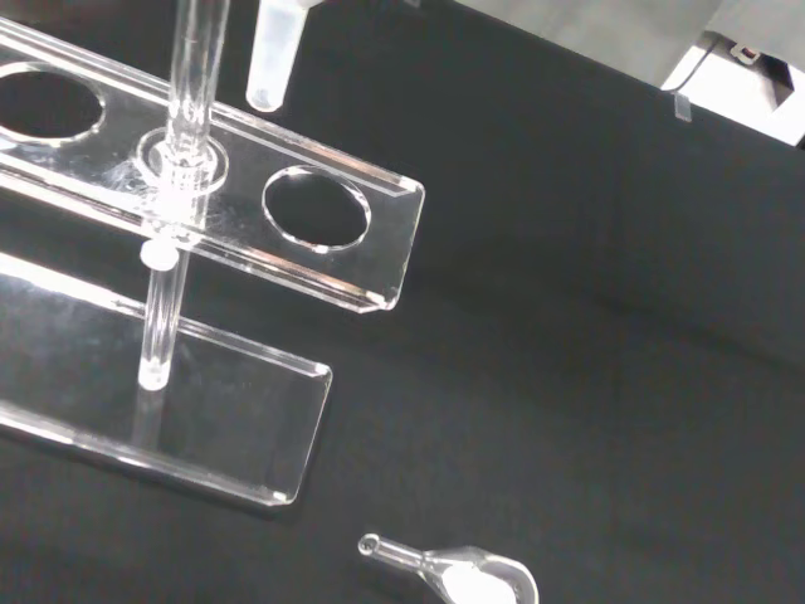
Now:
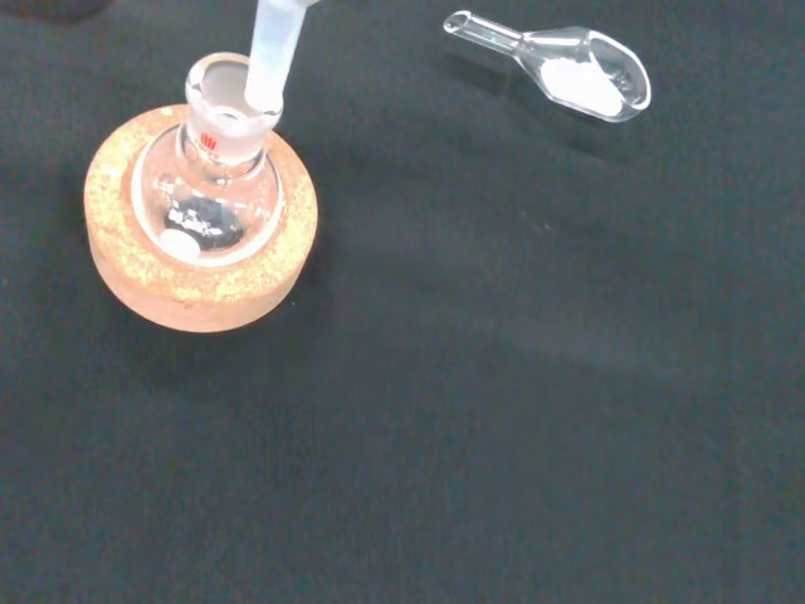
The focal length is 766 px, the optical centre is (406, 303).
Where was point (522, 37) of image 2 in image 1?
[424, 556]
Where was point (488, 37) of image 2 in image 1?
[395, 556]
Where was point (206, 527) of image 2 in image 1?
out of view
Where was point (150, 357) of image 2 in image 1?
out of view
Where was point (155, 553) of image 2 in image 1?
out of view
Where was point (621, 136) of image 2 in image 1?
out of view
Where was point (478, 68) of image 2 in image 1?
[387, 579]
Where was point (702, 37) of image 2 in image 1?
[596, 528]
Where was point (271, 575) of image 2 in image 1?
out of view
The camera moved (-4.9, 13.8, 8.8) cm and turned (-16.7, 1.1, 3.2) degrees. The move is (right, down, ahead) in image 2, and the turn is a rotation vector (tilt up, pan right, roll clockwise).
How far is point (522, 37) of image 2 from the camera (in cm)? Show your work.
In image 1: (424, 556)
Lens distortion: small
With the camera's turn undone = (424, 556) rotated by (16.7, -1.1, -3.2) degrees = (416, 323)
Shift in y = 323 - 37 = 286 px
Pixels from centre = 323 - 303 = 20 px
Depth = (focal length * move down - pixels from centre * move ahead) / shift = (766 * 13.8 - 20 * 8.8) / 286 = (10570.8 - 176) / 286 = 10394.8 / 286 = 36.3 cm
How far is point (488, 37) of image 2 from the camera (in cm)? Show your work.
In image 1: (395, 556)
Lens distortion: small
With the camera's turn undone = (395, 556) rotated by (16.7, -1.1, -3.2) degrees = (388, 325)
Shift in y = 325 - 37 = 288 px
Pixels from centre = 325 - 303 = 22 px
Depth = (focal length * move down - pixels from centre * move ahead) / shift = (766 * 13.8 - 22 * 8.8) / 288 = (10570.8 - 193.6) / 288 = 10377.2 / 288 = 36.0 cm
